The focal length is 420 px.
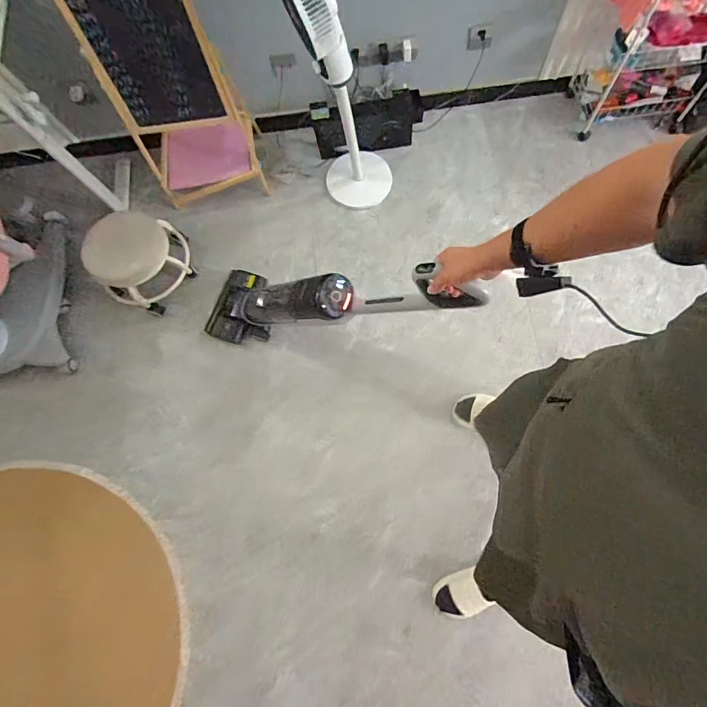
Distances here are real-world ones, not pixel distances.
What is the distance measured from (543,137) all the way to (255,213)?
4.524ft

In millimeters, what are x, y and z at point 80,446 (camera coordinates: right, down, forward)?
(-1062, 364, 1745)

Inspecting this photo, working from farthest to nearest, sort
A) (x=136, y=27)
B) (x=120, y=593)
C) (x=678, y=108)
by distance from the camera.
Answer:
(x=120, y=593), (x=678, y=108), (x=136, y=27)

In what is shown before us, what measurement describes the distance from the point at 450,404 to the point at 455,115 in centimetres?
134.5

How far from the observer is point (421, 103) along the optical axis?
71.13 inches

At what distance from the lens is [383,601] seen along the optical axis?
1421 millimetres

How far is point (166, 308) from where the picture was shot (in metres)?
1.81

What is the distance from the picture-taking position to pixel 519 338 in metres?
1.56

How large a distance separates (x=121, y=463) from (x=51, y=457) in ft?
1.13

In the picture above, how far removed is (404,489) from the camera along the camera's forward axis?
4.932 feet

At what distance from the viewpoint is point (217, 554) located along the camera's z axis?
4.962 feet

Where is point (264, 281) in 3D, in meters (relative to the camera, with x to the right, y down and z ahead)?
(-0.344, -0.292, 1.698)

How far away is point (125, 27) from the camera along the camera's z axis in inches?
55.43

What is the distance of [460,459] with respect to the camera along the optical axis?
1.51 metres

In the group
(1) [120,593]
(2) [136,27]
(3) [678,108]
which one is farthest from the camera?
(1) [120,593]

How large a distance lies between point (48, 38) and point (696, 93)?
2513 millimetres

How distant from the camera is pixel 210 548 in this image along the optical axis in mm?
1515

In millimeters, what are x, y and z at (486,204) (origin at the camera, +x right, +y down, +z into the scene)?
(601, -668, 1797)

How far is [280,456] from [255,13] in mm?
1581

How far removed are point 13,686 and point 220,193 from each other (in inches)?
82.79

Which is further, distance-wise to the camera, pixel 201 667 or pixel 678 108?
pixel 678 108

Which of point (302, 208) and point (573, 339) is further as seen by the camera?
point (302, 208)
